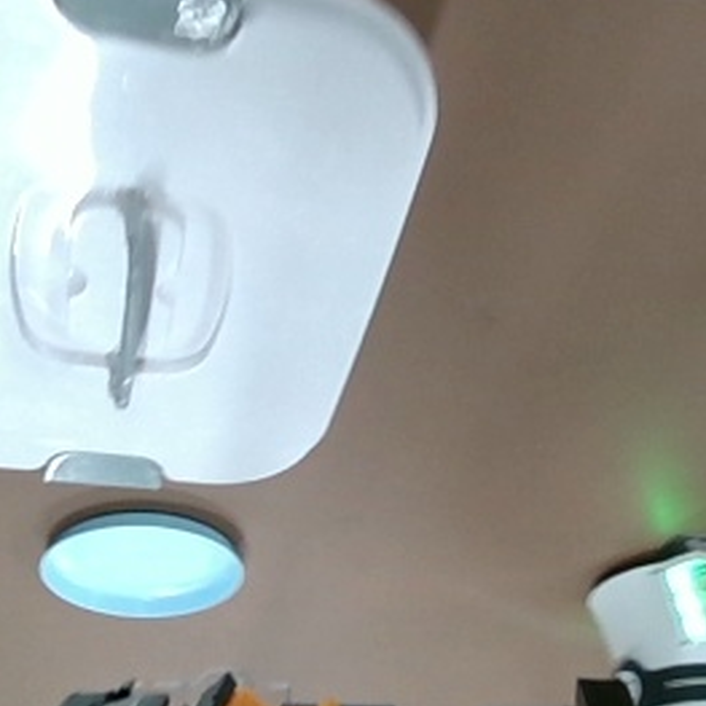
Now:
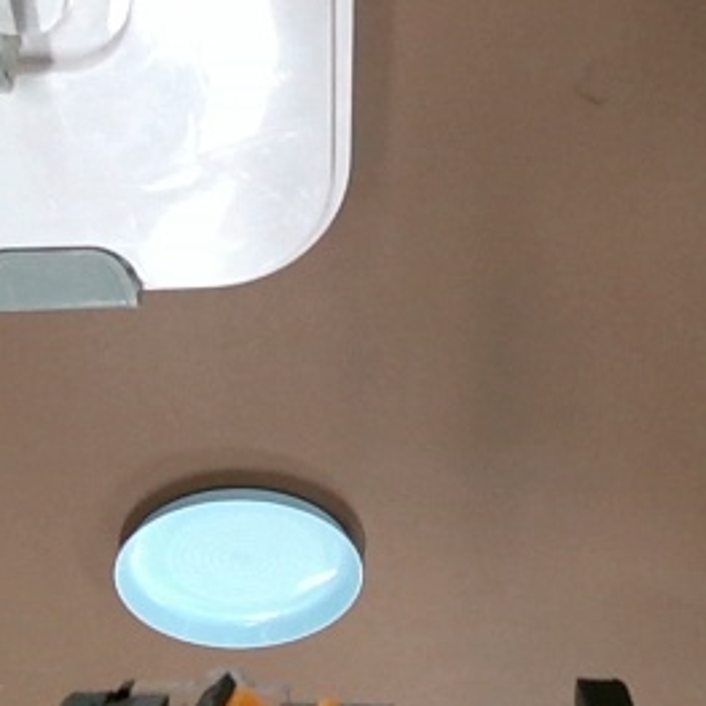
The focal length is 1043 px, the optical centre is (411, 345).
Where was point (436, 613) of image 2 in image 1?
[289, 602]
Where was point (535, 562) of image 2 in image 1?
[375, 579]
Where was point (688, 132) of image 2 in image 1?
[552, 347]
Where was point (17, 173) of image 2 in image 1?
[101, 417]
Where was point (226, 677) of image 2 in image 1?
on the gripper
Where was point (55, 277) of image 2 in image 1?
[107, 470]
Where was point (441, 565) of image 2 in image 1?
[302, 574]
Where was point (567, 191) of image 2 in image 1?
[458, 369]
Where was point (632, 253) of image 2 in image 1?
[495, 408]
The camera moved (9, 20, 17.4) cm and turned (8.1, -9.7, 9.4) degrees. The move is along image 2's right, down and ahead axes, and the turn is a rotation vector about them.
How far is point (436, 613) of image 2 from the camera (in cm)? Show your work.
Match in image 1: (289, 602)
Lens distortion: small
Corrected for the turn = (289, 602) rotated by (-8.1, 9.7, -9.4) degrees = (522, 767)
Disparity in y = 767 - 613 = 154 px
Pixels from centre = 767 - 345 = 422 px
Depth = (focal length · move down - pixels from centre · move ahead) / disparity = (1043 · 20 - 422 · 17.4) / 154 = (20860 - 7342.8) / 154 = 13517.2 / 154 = 87.8 cm
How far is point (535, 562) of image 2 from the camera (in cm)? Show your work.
Match in image 1: (375, 579)
Lens distortion: small
Corrected for the turn = (375, 579) rotated by (-8.1, 9.7, -9.4) degrees = (608, 732)
Disparity in y = 732 - 562 = 170 px
Pixels from centre = 732 - 345 = 387 px
Depth = (focal length · move down - pixels from centre · move ahead) / disparity = (1043 · 20 - 387 · 17.4) / 170 = (20860 - 6733.8) / 170 = 14126.2 / 170 = 83.1 cm
